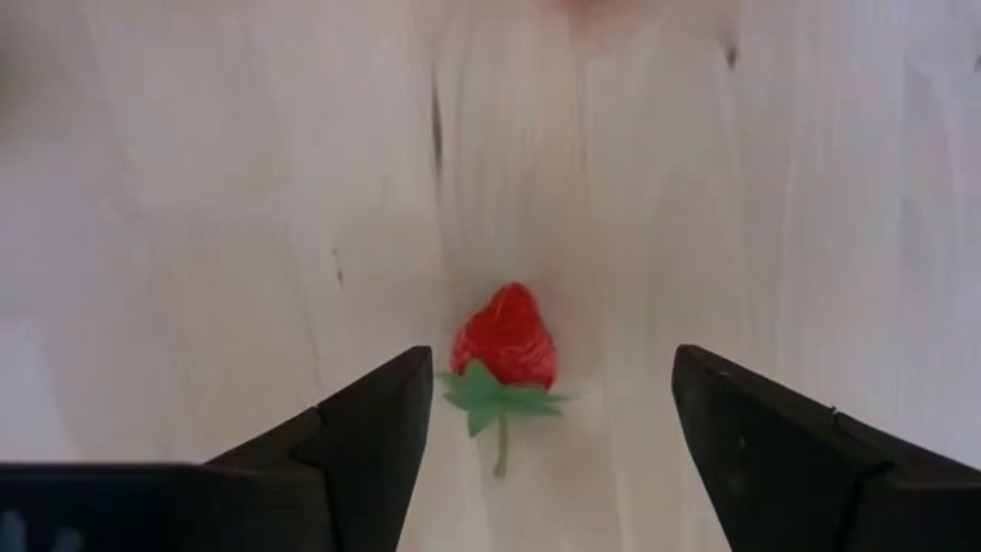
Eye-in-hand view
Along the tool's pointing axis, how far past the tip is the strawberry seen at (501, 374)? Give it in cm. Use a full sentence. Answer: The strawberry seen at (501, 374) lies ahead of the gripper tips, along the gripper axis, by 2.6 centimetres.
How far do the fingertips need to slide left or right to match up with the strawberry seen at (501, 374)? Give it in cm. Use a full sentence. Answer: With respect to the gripper tips, the lateral displacement of the strawberry seen at (501, 374) is 0.8 centimetres to the left.
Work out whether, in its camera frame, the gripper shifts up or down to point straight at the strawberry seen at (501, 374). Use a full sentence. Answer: The gripper, to aim squarely at the strawberry seen at (501, 374), must move in the image down.
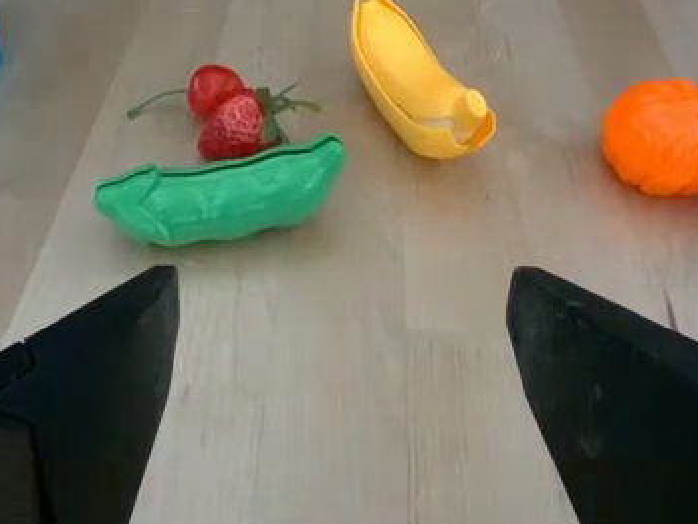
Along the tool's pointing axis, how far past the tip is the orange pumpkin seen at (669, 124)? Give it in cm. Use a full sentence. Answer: The orange pumpkin seen at (669, 124) lies ahead of the gripper tips, along the gripper axis, by 14.4 centimetres.
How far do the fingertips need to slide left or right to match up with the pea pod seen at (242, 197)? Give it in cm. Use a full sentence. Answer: With respect to the gripper tips, the lateral displacement of the pea pod seen at (242, 197) is 2.6 centimetres to the left.
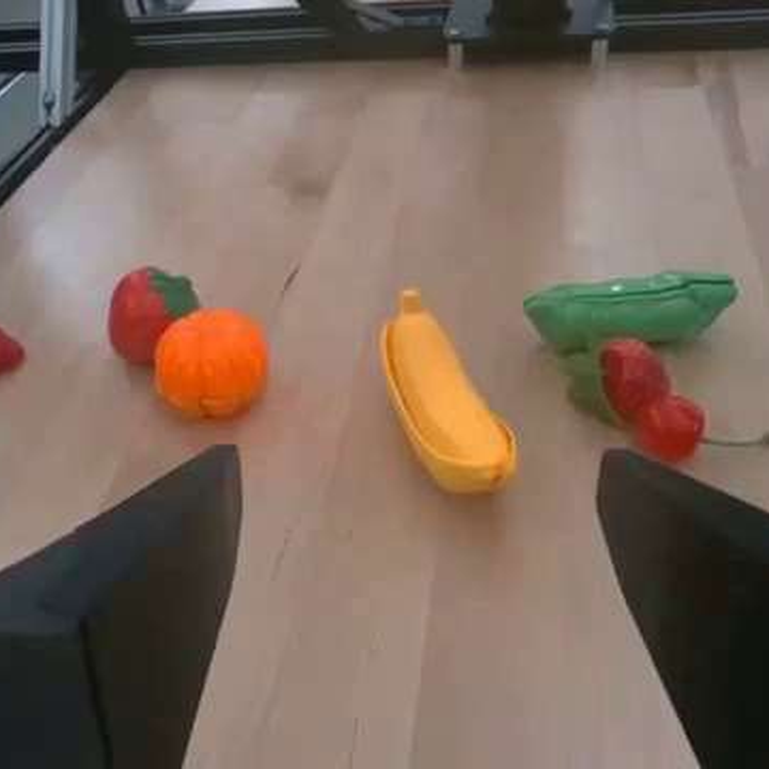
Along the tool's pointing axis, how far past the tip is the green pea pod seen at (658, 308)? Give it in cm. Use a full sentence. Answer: The green pea pod seen at (658, 308) lies ahead of the gripper tips, along the gripper axis, by 20.2 centimetres.
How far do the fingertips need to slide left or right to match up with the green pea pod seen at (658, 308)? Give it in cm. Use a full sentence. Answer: With respect to the gripper tips, the lateral displacement of the green pea pod seen at (658, 308) is 12.5 centimetres to the right.
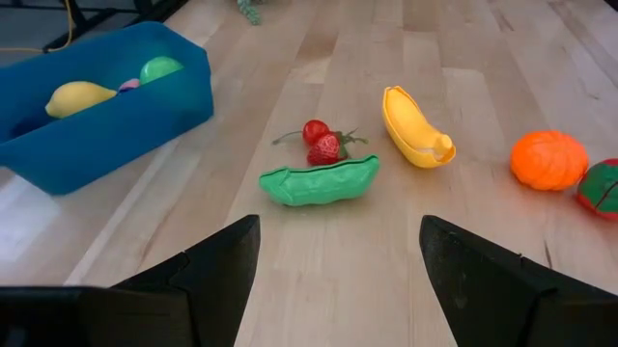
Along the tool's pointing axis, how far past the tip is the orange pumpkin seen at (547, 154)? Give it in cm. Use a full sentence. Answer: The orange pumpkin seen at (547, 154) lies ahead of the gripper tips, along the gripper axis, by 12.9 centimetres.
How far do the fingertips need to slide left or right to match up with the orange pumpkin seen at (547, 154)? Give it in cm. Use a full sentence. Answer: With respect to the gripper tips, the lateral displacement of the orange pumpkin seen at (547, 154) is 16.7 centimetres to the right.
